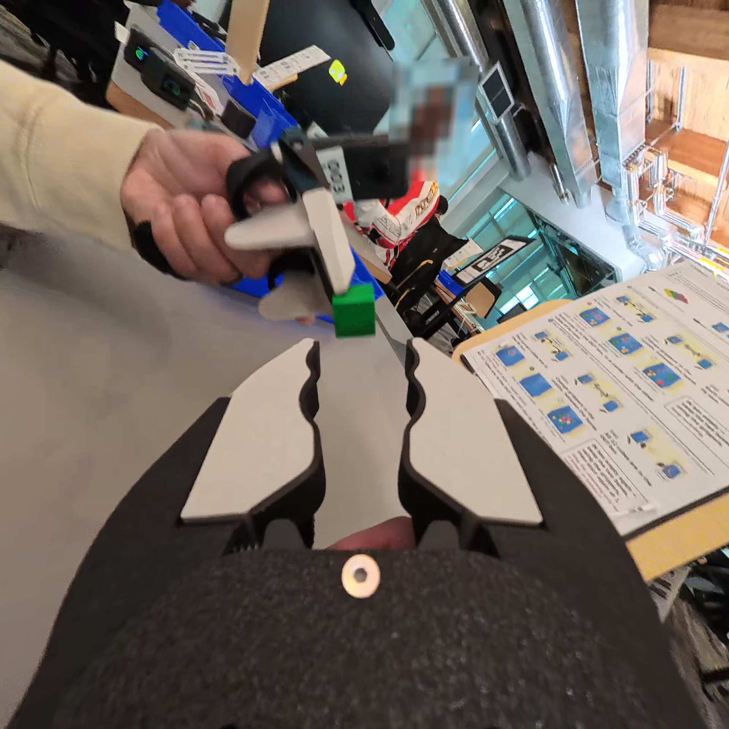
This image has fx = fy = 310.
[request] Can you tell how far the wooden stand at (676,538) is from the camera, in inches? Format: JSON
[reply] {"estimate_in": 12.6}
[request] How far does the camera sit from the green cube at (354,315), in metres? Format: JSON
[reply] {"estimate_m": 0.148}
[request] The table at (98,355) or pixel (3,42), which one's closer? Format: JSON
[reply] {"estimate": "table at (98,355)"}
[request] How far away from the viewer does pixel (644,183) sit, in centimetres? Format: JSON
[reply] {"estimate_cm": 382.0}
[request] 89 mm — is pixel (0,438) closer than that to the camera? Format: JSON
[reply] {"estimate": false}
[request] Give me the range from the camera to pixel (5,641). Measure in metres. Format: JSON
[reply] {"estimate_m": 0.130}
